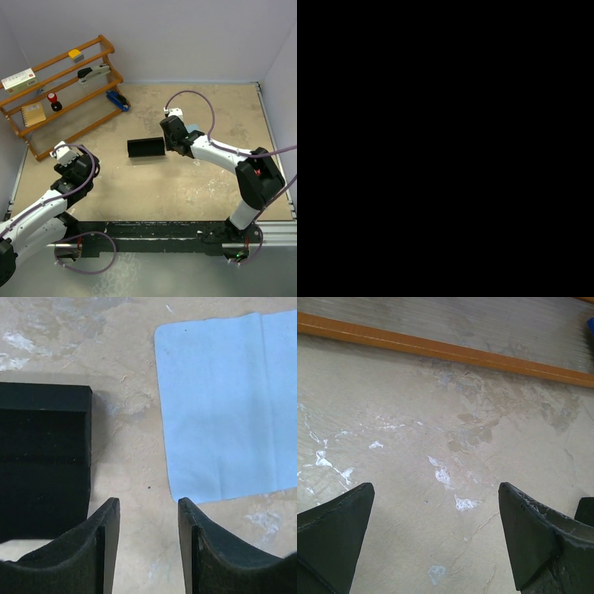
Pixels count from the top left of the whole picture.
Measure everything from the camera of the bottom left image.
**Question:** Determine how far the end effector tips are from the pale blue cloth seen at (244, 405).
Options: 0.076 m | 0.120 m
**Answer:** 0.120 m

